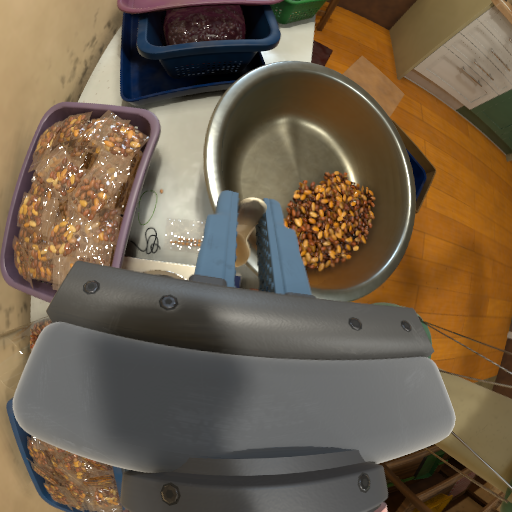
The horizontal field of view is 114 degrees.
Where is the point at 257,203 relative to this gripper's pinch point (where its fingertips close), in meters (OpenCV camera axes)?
(0.006, 0.002, -0.025)

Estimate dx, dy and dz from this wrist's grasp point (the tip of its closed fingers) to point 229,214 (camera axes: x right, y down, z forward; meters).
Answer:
(-0.007, 0.008, -0.030)

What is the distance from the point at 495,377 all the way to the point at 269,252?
2.801 meters

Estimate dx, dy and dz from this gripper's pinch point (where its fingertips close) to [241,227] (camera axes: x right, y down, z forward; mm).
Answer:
(-5, 8, 22)

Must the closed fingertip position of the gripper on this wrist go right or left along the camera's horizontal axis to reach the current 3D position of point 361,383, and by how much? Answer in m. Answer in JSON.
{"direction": "right", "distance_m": 0.030}

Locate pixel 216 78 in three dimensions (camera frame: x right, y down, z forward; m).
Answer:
(-0.087, -0.390, 0.470)

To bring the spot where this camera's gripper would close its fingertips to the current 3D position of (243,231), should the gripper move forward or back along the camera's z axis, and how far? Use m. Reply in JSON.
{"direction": "forward", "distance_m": 0.031}

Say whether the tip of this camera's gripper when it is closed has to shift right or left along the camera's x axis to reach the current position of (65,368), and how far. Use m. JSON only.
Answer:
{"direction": "left", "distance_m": 0.032}

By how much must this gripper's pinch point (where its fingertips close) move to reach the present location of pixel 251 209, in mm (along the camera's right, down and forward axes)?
(3, 3, -15)

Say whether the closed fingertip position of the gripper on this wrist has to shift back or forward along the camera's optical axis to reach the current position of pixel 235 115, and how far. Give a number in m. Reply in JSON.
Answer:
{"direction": "forward", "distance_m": 0.206}

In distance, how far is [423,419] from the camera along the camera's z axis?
0.045m

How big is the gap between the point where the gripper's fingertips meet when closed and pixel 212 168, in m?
0.192

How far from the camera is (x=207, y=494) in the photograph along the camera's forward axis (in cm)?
2.6

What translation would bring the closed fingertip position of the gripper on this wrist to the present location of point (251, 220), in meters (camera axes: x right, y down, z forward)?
(0.002, 0.007, 0.000)

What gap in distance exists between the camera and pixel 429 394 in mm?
51

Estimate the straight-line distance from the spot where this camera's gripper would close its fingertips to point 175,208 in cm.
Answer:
34.8

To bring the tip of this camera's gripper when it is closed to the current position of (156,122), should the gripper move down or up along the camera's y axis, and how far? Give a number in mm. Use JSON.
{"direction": "up", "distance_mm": 180}

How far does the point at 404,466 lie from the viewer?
112.3cm

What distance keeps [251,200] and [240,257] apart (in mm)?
148
